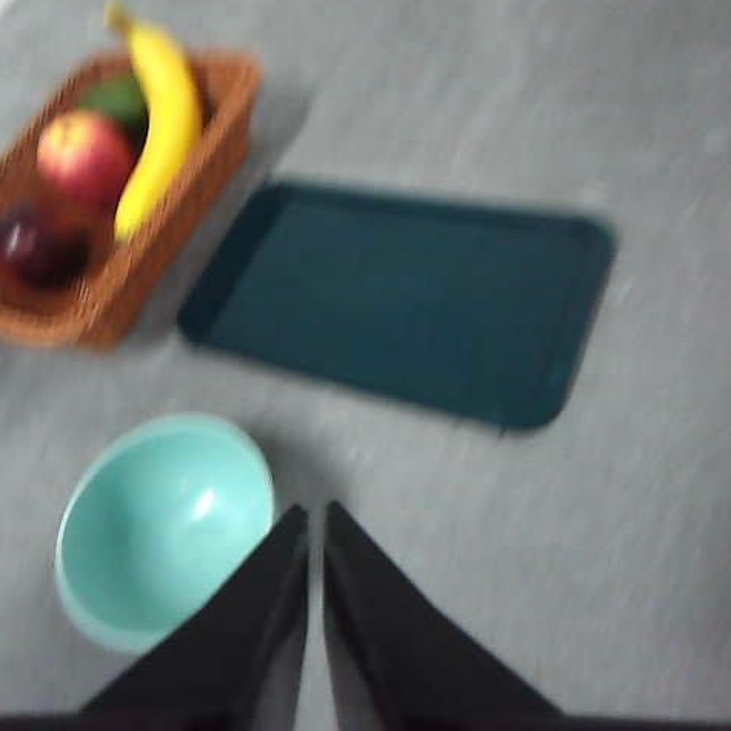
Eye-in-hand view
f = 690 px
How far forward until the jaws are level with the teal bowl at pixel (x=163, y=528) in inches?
About 9.5 inches.
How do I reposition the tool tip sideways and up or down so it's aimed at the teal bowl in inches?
3.5 inches left, 6.6 inches down.
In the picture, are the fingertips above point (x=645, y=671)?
Yes.
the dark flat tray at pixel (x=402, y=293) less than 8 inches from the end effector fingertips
No.
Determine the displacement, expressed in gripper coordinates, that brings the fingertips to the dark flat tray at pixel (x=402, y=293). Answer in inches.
2.3 inches right, 2.0 inches down, 13.2 inches forward.
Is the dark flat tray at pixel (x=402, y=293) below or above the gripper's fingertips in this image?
Above.
